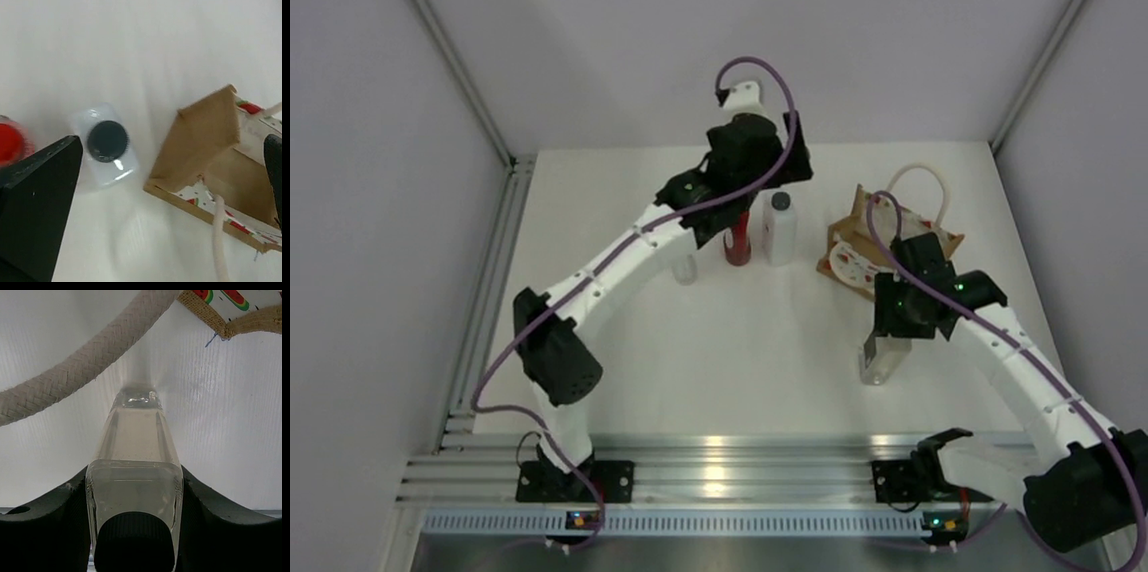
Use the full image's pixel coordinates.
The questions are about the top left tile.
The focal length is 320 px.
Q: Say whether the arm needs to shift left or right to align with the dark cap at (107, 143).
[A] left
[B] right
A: [A] left
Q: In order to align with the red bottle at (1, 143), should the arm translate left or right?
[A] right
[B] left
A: [B] left
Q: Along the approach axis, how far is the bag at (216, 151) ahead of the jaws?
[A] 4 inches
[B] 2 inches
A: [A] 4 inches
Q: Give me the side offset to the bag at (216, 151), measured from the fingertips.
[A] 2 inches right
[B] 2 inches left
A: [A] 2 inches right
